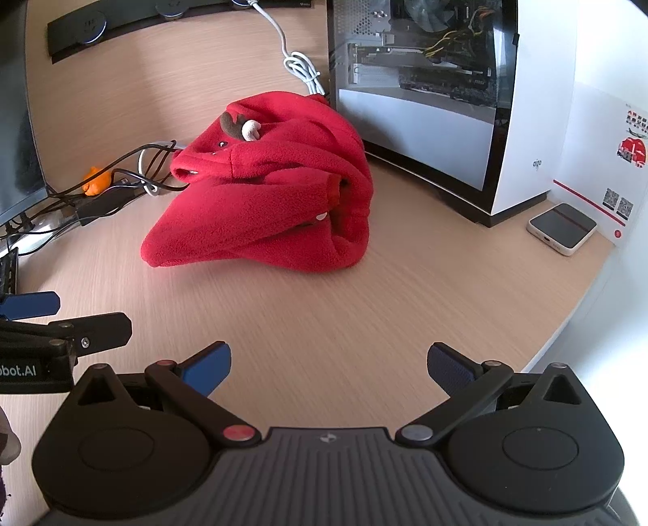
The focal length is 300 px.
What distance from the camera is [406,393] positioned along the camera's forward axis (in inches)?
6.97

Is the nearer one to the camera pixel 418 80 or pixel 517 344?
pixel 517 344

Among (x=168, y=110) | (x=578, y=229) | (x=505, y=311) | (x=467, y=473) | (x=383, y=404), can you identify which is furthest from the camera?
(x=168, y=110)

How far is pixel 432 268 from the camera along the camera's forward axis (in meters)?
0.27

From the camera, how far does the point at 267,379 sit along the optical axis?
7.41 inches

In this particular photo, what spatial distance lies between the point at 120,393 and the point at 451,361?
0.359ft

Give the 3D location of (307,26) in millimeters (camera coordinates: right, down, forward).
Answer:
(-43, -482, 428)

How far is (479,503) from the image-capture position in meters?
0.04

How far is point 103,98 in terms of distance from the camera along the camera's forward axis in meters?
0.33

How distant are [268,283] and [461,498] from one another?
236mm

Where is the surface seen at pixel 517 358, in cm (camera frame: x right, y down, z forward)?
(13.9, 5.9, 18.7)

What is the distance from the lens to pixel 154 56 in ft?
1.11

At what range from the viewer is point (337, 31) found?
38.3 centimetres

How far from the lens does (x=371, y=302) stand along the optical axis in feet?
0.78

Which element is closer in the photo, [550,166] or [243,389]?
[243,389]

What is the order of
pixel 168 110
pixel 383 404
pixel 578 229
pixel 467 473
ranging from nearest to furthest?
pixel 467 473 → pixel 383 404 → pixel 578 229 → pixel 168 110

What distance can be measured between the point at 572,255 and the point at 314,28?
1.898 ft

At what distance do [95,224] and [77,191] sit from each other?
88mm

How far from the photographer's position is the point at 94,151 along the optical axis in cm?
37.0

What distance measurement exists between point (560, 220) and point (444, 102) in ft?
0.71

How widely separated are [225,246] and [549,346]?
0.29 metres

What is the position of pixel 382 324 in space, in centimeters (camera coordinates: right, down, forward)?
(3.9, 3.4, 22.0)

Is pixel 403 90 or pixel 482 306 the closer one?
pixel 482 306
